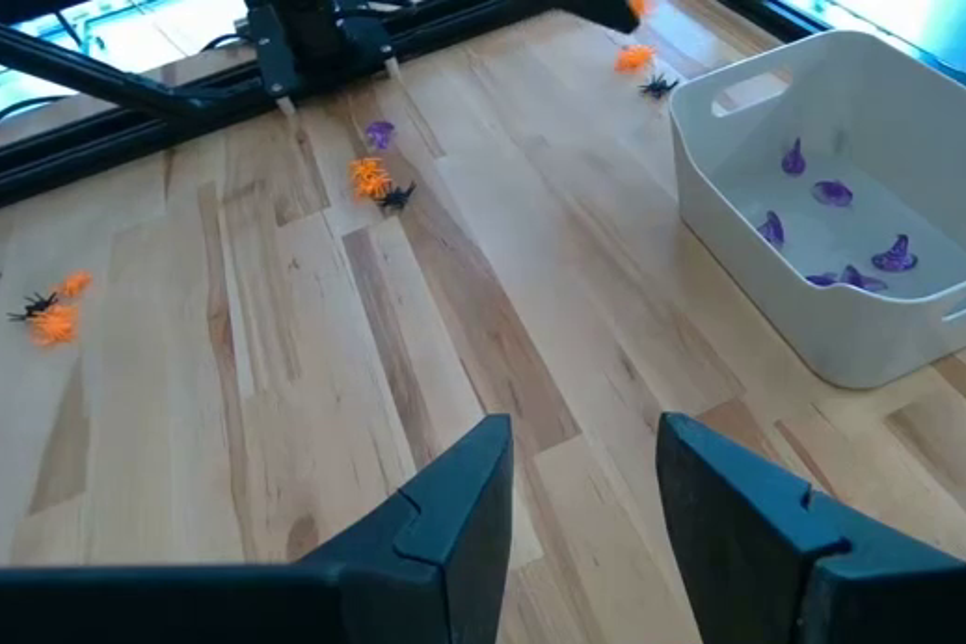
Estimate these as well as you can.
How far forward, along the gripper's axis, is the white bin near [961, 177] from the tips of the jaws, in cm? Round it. 25 centimetres
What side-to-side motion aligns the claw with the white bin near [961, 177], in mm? Right by 228 millimetres
